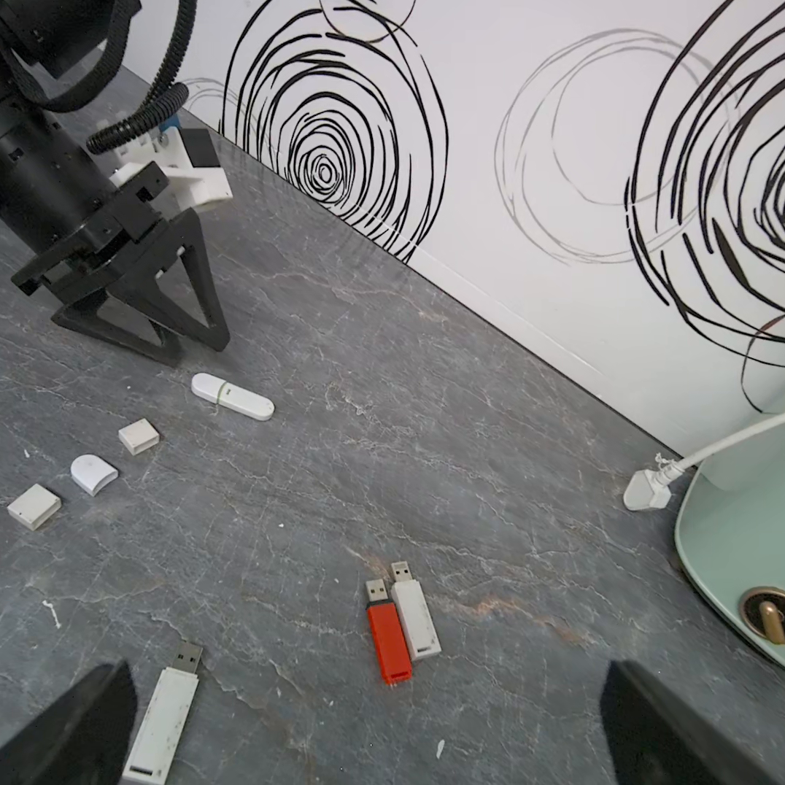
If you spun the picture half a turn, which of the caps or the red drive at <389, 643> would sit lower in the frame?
The caps
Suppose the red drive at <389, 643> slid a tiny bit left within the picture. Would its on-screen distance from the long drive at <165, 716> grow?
No
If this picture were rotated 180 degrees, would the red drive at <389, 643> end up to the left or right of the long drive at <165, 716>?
Left
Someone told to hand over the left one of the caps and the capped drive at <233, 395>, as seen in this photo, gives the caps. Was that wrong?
No
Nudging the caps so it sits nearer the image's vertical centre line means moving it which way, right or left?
Right
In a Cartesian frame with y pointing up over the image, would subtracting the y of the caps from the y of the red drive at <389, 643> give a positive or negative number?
Negative
